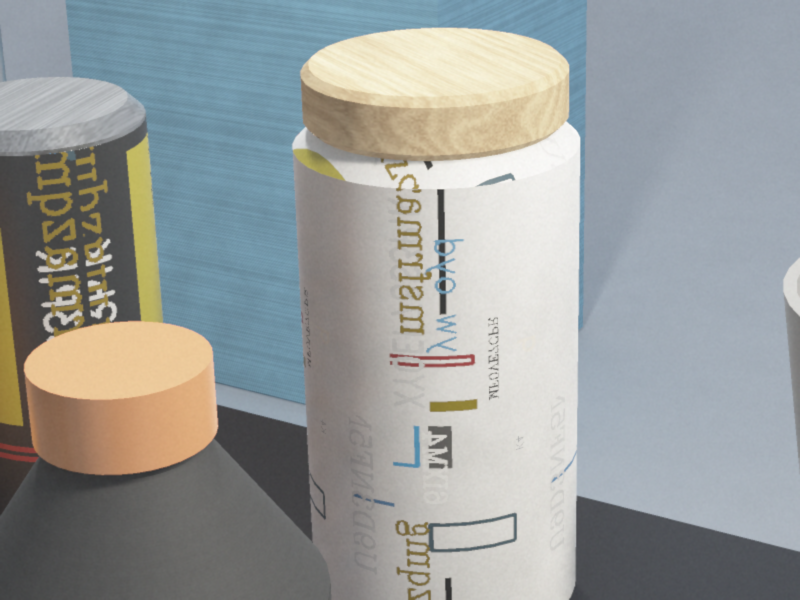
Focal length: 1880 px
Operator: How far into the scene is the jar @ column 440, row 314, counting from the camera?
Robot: about 0.43 m
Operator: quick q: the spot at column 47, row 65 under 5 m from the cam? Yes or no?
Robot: yes
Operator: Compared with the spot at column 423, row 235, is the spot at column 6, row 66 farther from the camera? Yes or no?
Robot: yes
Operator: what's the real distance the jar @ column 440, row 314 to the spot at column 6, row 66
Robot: about 3.14 m
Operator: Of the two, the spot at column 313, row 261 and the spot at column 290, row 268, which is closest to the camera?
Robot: the spot at column 313, row 261
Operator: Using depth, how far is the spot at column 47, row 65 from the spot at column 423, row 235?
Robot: about 3.13 m
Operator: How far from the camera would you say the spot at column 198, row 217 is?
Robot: about 2.09 m
